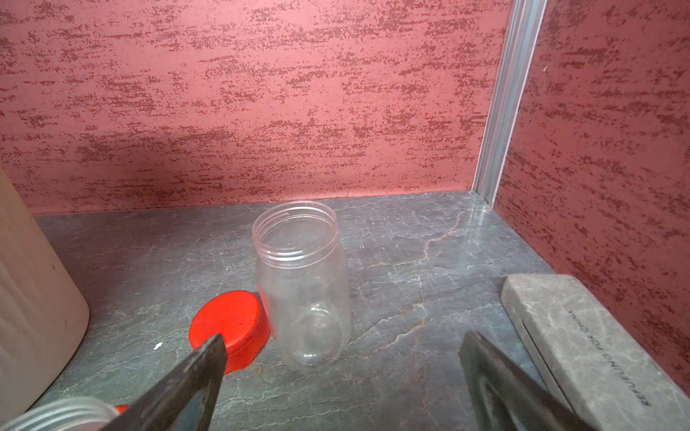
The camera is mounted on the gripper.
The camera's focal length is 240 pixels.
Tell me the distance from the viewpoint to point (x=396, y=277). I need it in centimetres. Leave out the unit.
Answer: 30.1
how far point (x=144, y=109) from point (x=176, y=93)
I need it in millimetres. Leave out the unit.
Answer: 70
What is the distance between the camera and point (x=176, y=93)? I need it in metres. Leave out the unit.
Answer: 0.420
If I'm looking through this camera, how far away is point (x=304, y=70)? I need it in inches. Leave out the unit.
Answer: 16.0
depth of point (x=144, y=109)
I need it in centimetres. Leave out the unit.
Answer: 43.2
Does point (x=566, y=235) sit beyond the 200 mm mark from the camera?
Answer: Yes.
